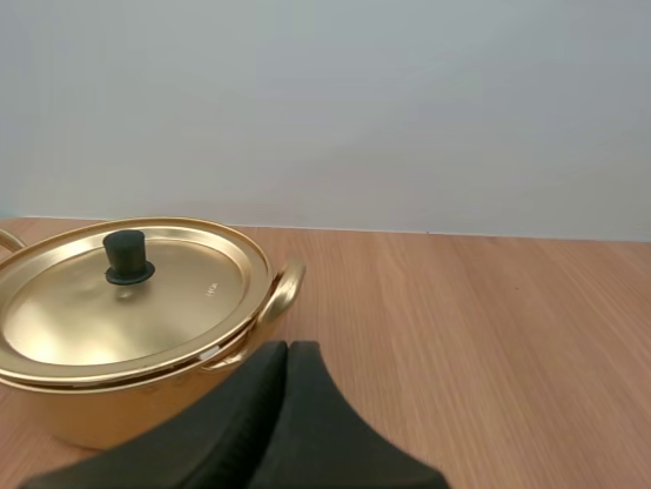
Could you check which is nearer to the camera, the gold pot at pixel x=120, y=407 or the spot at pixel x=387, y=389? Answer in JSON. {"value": "gold pot at pixel x=120, y=407"}
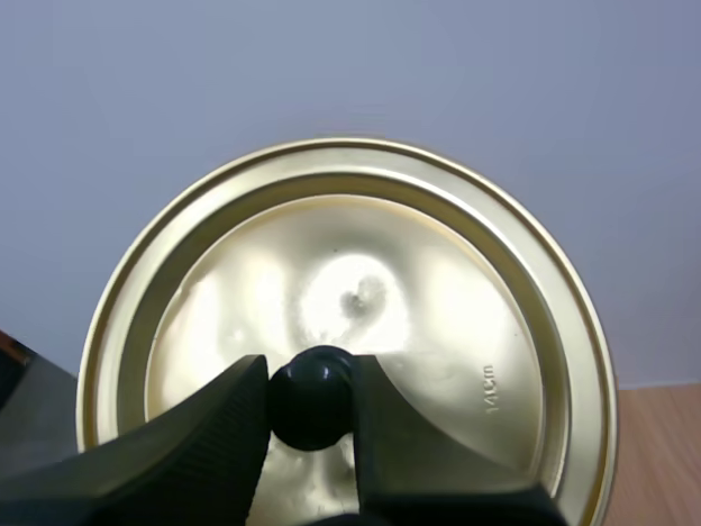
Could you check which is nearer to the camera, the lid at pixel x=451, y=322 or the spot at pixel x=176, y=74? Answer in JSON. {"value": "lid at pixel x=451, y=322"}
